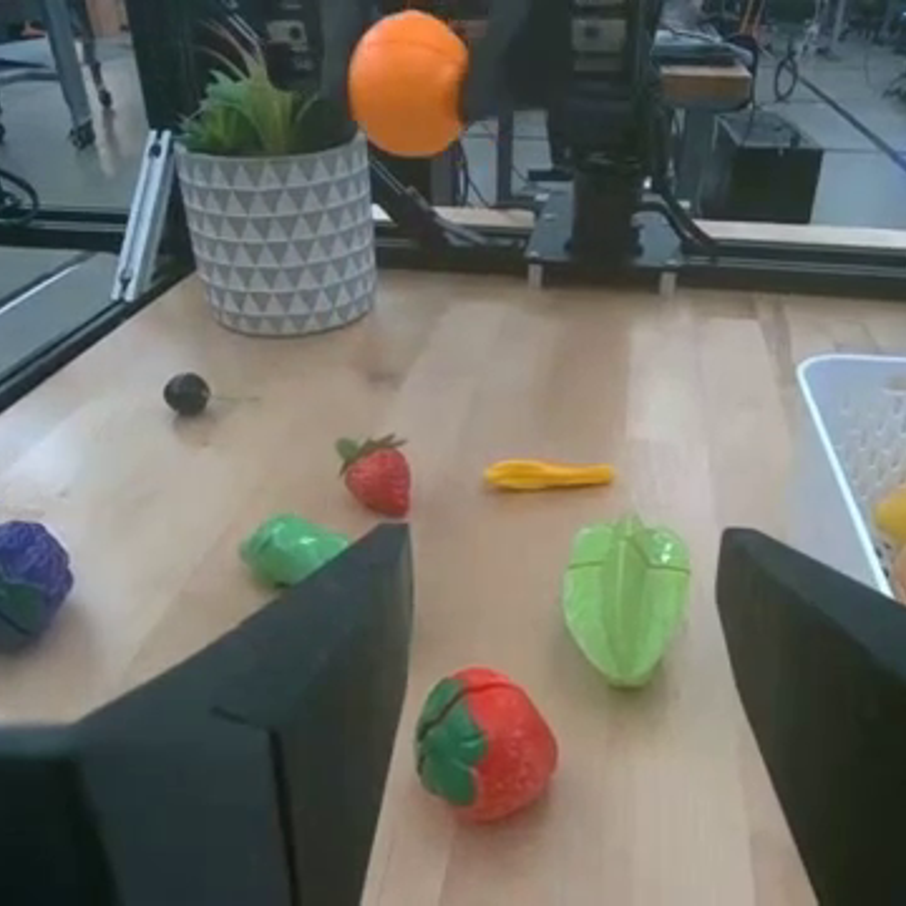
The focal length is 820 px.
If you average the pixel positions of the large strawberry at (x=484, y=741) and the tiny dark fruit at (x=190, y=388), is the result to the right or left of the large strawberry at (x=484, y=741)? left
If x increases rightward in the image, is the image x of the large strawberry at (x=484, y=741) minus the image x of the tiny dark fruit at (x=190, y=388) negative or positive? positive
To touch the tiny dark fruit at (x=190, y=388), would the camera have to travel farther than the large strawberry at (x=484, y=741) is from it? yes
